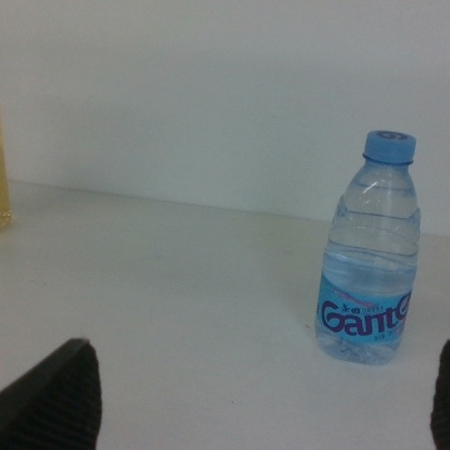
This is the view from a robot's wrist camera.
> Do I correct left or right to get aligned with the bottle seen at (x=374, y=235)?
right
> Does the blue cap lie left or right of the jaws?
right
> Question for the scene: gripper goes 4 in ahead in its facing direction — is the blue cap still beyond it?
yes
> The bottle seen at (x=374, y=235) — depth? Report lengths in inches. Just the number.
14.6
